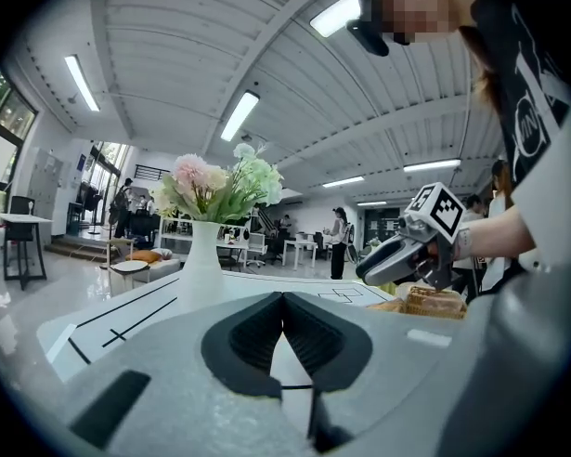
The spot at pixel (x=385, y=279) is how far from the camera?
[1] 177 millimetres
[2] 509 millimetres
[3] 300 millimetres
[1]

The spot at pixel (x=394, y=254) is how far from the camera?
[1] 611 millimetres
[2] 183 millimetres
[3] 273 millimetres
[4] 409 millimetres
[2]

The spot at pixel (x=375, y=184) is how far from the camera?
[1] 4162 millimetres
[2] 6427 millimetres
[1]

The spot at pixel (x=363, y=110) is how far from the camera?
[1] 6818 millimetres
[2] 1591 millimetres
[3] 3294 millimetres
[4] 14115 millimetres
[2]

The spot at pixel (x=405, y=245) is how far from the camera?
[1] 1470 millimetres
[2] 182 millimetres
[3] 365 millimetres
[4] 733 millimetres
[2]

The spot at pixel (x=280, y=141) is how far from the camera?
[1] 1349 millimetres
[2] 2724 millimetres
[2]

